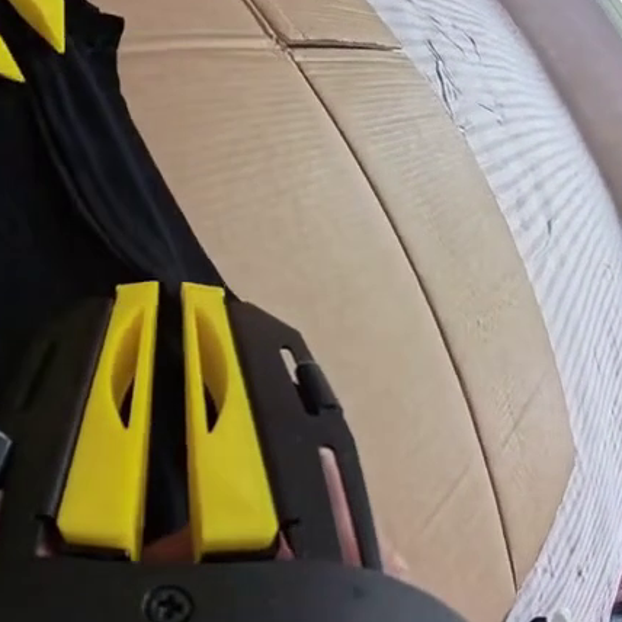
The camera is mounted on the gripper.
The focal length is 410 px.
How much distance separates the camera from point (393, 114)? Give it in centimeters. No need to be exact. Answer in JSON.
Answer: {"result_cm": 56}
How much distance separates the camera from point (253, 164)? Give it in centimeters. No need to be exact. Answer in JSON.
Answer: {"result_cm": 37}
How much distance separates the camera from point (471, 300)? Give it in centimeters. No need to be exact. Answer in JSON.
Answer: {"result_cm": 56}
